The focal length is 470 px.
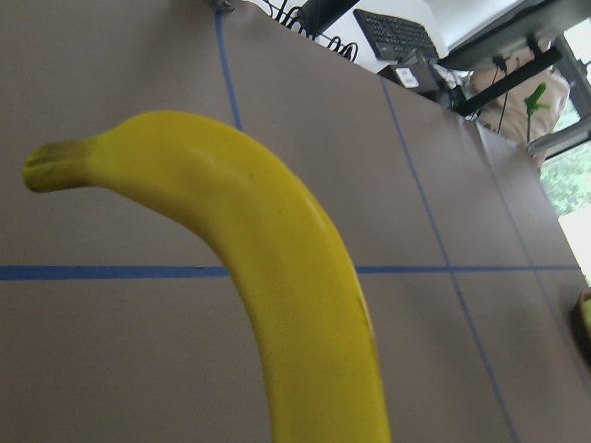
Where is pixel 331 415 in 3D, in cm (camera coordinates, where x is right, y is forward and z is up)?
(0.9, 12.2, -5.0)

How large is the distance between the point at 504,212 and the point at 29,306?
1066 millimetres

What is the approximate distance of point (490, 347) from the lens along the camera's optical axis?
80.4cm

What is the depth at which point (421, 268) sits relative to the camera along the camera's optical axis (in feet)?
2.42

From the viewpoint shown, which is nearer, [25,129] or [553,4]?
[25,129]

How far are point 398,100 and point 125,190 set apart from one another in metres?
0.85

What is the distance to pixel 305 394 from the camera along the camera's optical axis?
126mm

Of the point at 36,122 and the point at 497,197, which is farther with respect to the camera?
the point at 497,197

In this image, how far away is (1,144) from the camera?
354 mm

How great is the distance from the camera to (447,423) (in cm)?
62.6

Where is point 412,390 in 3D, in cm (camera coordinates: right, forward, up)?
(15.1, 60.2, -21.6)

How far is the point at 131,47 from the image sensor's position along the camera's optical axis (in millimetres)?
484

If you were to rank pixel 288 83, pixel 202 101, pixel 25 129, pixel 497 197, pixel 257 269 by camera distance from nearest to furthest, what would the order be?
pixel 257 269, pixel 25 129, pixel 202 101, pixel 288 83, pixel 497 197

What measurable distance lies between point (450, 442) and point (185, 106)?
53.6 centimetres

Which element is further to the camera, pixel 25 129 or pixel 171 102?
pixel 171 102

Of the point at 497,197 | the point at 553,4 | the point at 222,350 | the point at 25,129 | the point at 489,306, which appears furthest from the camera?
the point at 497,197

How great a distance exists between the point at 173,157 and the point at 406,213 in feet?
2.18

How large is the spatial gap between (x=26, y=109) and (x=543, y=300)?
110.0 centimetres

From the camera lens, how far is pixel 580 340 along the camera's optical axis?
1167 millimetres

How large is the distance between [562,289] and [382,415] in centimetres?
130.3

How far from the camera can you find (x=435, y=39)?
166.8 cm

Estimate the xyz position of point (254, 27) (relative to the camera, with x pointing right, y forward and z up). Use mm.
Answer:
(-58, 661, 275)

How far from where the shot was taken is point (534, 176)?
147.2 centimetres
